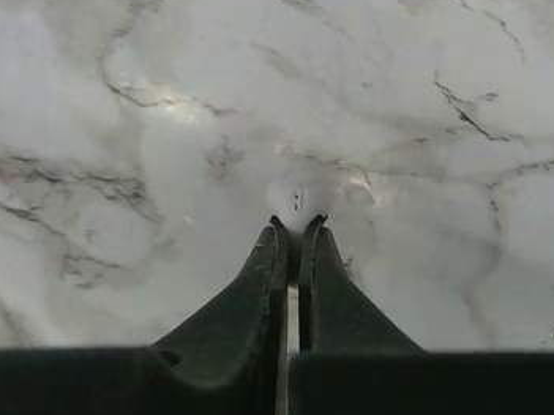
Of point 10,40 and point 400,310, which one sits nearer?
point 400,310

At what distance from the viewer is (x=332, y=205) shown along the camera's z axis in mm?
215

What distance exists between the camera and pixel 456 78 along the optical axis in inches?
7.40

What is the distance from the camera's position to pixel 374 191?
0.680 feet

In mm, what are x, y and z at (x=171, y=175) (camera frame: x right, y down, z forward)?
(-40, -12, 238)

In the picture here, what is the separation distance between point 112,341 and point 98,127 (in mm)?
90

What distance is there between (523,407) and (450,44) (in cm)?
17.1

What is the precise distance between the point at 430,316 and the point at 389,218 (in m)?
0.036

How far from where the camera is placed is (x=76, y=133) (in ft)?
0.823

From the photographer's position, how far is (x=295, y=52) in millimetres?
207

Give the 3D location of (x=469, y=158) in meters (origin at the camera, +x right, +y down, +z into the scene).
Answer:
(0.061, -0.016, 0.192)

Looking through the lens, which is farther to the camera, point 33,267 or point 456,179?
point 33,267

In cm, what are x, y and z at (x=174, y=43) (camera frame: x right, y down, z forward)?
(-3.7, -6.0, 22.4)

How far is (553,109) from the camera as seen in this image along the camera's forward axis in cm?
17.9

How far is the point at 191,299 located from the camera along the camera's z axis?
247 millimetres

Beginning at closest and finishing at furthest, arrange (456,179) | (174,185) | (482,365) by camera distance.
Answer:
(482,365), (456,179), (174,185)

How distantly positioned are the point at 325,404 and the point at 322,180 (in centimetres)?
18.2

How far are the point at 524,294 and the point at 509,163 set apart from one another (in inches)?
1.69

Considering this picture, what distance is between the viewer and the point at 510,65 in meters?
0.181

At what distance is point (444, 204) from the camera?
199mm

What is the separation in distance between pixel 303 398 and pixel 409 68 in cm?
17.3

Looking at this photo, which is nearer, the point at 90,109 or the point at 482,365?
the point at 482,365

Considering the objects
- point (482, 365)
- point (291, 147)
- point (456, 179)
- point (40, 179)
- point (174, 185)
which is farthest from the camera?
point (40, 179)
